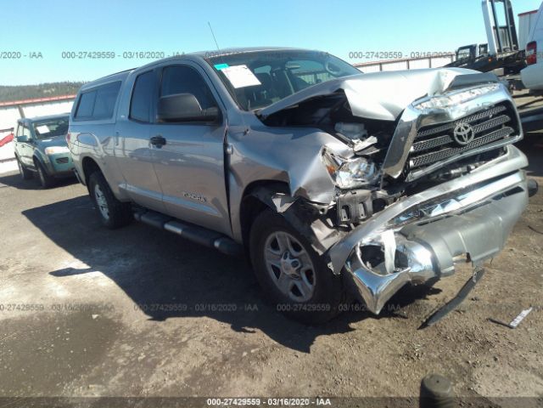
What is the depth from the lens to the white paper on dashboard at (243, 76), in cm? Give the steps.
Edges: (221, 69), (261, 84)
Actual size across the view ≈ 36.6 cm
Apparent size = √((261 - 221)² + (84 - 69)²) = 43 px
Focal length ≈ 420 px
Distance from the camera = focal length · actual size / apparent size = 420 · 36.6 / 43 = 357.5 cm
